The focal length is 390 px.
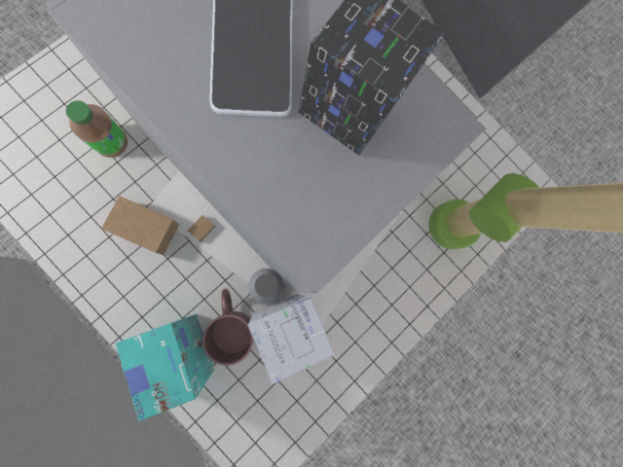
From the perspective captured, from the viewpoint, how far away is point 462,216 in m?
0.597

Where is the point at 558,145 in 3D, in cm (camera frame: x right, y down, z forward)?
(90.5, -32.3, 143.0)

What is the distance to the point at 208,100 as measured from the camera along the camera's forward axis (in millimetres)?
366

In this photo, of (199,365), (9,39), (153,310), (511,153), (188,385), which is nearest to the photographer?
(188,385)

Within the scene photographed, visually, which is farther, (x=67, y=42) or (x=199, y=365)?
(x=67, y=42)

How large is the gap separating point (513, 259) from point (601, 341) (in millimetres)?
411

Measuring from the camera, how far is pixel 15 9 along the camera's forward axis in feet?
4.179

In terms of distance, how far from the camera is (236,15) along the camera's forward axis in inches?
14.66

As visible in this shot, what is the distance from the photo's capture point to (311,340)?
42.4 cm

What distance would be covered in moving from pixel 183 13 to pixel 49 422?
0.777 metres

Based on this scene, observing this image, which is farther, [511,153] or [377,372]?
[511,153]

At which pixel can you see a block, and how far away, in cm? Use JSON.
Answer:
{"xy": [201, 228], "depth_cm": 62.2}

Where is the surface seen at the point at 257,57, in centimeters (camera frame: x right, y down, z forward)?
(-5.1, -16.6, 36.9)

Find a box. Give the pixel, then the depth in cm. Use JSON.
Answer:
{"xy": [289, 337], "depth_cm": 42.2}

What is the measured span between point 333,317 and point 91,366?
0.753 meters

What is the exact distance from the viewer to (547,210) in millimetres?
439

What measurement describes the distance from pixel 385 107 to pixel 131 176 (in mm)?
500

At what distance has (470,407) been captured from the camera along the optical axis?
1262mm

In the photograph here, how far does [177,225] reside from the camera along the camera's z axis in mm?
625
